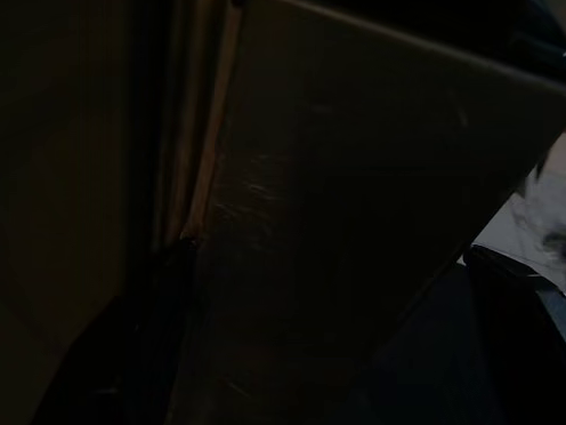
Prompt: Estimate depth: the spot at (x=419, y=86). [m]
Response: Somewhere near 0.071 metres.

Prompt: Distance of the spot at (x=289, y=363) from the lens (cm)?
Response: 12.2 centimetres from the camera.

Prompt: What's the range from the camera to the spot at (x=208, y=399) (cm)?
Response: 13.6 centimetres, roughly.

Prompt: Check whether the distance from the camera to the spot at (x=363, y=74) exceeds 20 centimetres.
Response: no

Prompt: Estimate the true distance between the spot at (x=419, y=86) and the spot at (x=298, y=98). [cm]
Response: Straight line: 2.0 centimetres.

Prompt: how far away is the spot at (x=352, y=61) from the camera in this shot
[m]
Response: Looks like 0.076 metres.

